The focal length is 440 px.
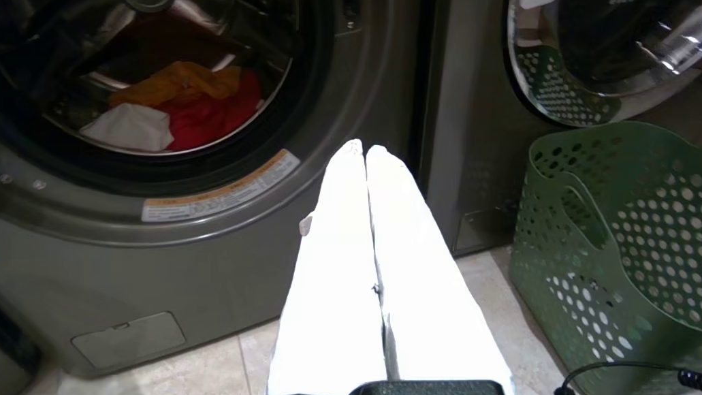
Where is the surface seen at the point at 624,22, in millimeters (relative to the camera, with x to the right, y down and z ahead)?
(410, -264, 686)

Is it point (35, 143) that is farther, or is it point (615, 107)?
point (615, 107)

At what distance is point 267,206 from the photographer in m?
0.68

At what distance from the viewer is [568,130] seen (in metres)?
0.78

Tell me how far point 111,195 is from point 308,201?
28.7cm

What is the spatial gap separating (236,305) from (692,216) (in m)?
0.78

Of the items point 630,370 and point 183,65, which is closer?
point 630,370

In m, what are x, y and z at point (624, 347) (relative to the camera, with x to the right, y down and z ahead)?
(0.366, 0.202, 0.620)

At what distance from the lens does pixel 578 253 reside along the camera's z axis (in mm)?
655

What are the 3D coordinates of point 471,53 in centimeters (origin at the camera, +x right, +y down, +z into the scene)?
(16.9, -20.4, 63.6)

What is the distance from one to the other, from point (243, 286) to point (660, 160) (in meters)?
0.76

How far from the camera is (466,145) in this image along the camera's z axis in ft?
2.46

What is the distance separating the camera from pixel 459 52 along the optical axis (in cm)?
63.7

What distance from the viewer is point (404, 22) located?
1.930ft

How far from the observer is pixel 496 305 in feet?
2.95

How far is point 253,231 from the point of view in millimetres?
694

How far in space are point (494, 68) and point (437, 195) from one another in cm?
25.6

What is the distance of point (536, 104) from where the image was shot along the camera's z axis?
28.47 inches

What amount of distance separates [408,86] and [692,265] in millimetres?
568

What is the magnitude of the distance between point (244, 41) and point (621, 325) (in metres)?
0.90
